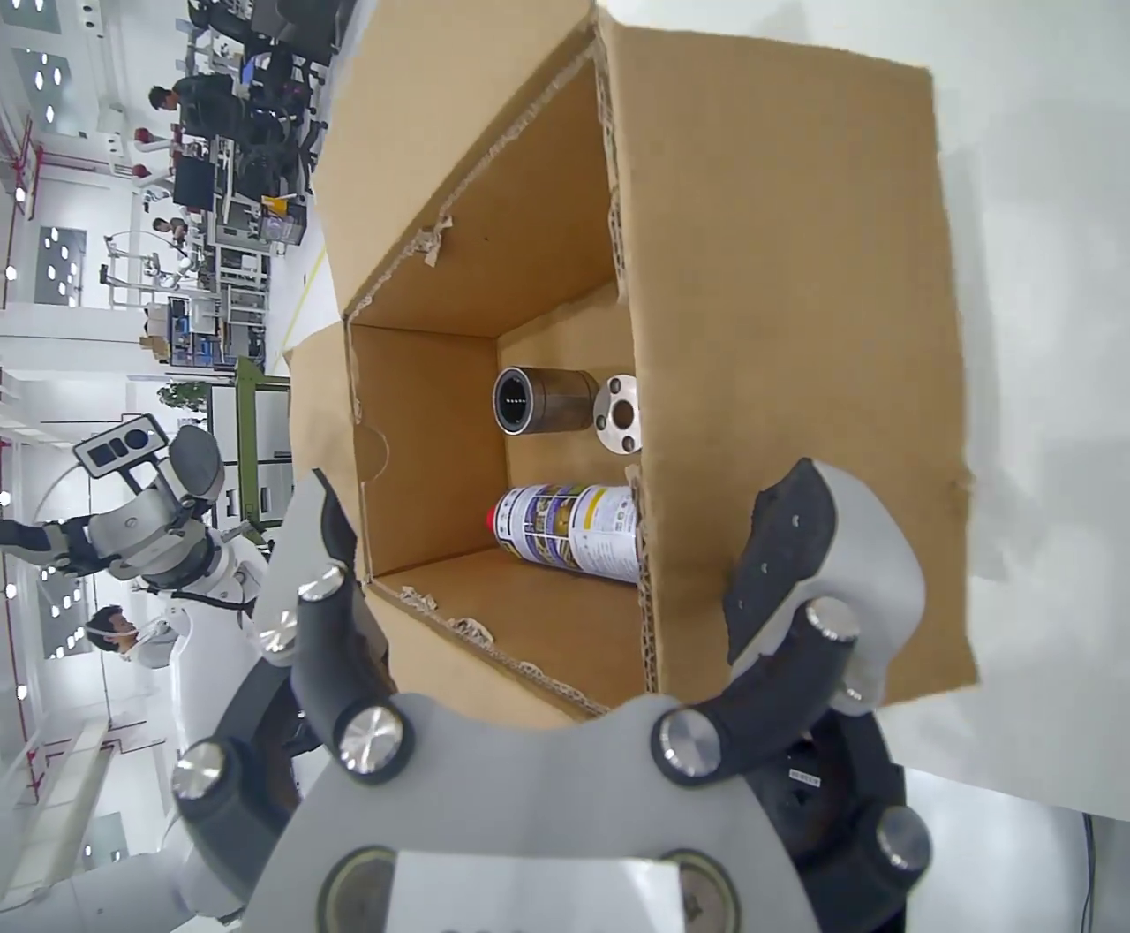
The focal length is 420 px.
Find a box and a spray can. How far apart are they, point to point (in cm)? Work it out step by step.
Box: pixel (716, 218), depth ≈ 11.5 cm
Spray can: pixel (583, 529), depth ≈ 27.6 cm
Offset in the image plane ≈ 11.8 cm
Depth offset = 27.6 − 11.5 = 16.1 cm
Total distance = √(offset in the image plane² + depth offset²) = √(11.8² + 16.1²) = 20.0 cm
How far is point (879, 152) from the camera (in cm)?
12.0
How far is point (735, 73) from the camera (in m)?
0.11
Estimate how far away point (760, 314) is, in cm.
11.7
